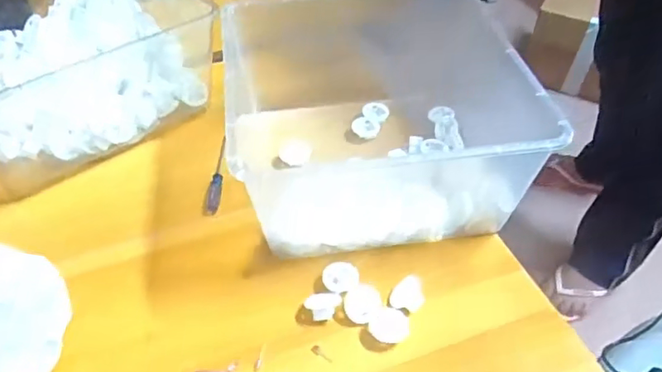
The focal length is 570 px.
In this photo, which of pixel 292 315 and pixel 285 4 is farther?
pixel 285 4

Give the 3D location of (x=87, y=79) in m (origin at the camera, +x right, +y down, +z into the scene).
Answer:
(-0.306, -0.133, 0.717)

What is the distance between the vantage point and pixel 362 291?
0.531m

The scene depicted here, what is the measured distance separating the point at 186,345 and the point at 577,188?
1.096m

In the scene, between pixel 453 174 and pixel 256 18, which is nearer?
pixel 453 174

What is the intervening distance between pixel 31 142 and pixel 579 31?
1290 mm

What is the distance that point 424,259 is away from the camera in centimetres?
56.8

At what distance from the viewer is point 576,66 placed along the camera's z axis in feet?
4.884

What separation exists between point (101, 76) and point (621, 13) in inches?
34.06

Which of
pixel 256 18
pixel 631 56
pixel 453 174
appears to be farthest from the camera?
pixel 631 56

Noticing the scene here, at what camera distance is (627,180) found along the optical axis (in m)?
1.022

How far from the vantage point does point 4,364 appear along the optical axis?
48.6cm

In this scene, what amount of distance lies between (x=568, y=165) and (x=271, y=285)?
1.014 metres

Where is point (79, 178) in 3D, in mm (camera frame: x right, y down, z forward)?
(-293, -9, 667)

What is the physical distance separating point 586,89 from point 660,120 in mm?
572

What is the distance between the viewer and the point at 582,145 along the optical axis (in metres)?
1.337

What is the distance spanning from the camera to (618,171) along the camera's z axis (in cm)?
103.8

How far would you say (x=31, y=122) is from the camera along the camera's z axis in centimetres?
69.5

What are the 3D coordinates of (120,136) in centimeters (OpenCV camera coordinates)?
(-27.0, -6.4, 73.2)

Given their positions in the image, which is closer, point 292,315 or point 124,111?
point 292,315

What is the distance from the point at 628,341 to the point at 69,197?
0.714 meters

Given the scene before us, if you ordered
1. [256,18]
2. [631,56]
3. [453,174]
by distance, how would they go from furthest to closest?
[631,56] → [256,18] → [453,174]

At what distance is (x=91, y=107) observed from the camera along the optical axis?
2.362ft
